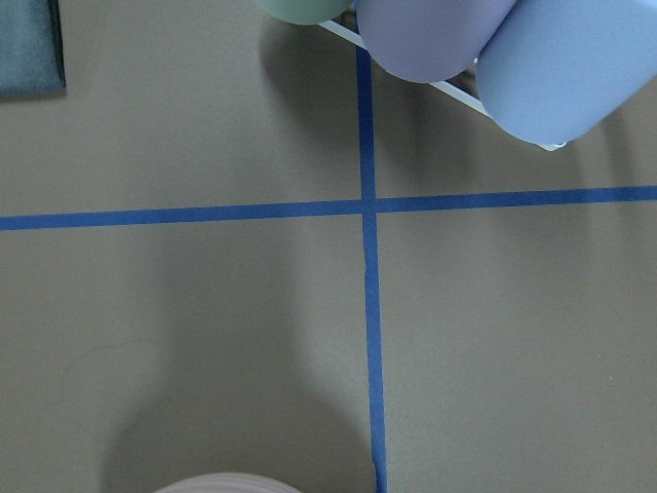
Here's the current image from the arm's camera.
measured distance the surface at (620,234) to the surface at (478,175) (inches)	4.2
the surface at (528,137) range from camera (inches)	10.4
sensor-to-surface at (38,466) distance (inches)	13.8
camera-to-surface at (390,39) distance (inches)	9.8
the surface at (152,354) depth from viewpoint (inches)	13.6
